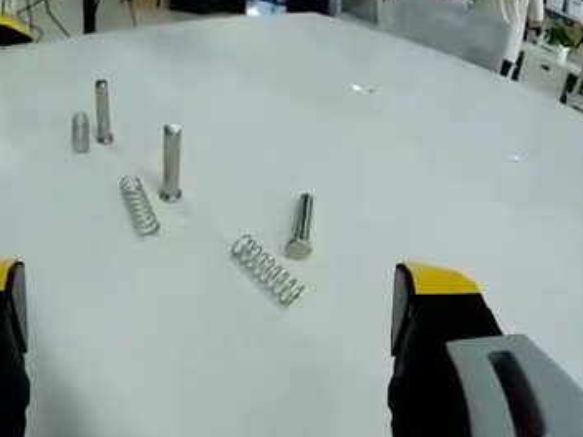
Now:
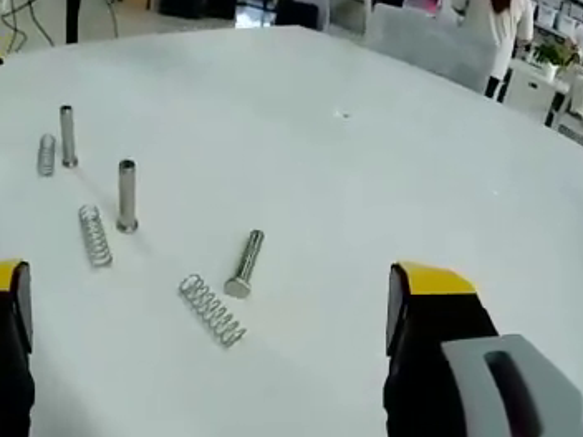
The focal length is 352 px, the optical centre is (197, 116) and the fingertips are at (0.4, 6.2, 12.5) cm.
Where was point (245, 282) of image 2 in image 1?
[306, 241]
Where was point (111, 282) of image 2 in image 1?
[159, 249]
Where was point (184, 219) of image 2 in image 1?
[228, 186]
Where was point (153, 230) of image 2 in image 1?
[197, 198]
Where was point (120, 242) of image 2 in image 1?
[164, 211]
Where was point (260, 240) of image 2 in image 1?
[310, 202]
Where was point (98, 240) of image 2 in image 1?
[143, 209]
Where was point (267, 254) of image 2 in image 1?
[316, 216]
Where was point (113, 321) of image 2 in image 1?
[165, 288]
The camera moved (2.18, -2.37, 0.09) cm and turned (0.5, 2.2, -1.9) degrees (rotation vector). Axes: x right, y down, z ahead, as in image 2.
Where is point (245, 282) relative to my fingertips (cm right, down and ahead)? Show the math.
Same point in image 1: (306, 241)
Lens distortion: too large to triangulate
Depth ≈ 21.0 cm
Right of the camera ≈ 3.2 cm
Down from the camera ≈ 10.9 cm
From the fingertips = (right, down, depth) - fingertips = (3.2, 10.9, 21.0) - (0.4, 6.2, 12.5) = (2.8, 4.7, 8.5) cm
If I closed now, would that point be between the fingertips? no
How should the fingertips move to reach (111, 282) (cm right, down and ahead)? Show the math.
Same point in image 1: (159, 249)
Lens distortion: too large to triangulate
Depth ≈ 20.6 cm
Right of the camera ≈ -5.6 cm
Down from the camera ≈ 10.8 cm
From the fingertips = (right, down, depth) - fingertips = (-5.6, 10.8, 20.6) - (0.4, 6.2, 12.5) = (-6.0, 4.6, 8.1) cm
If I closed now, would that point be between the fingertips? no
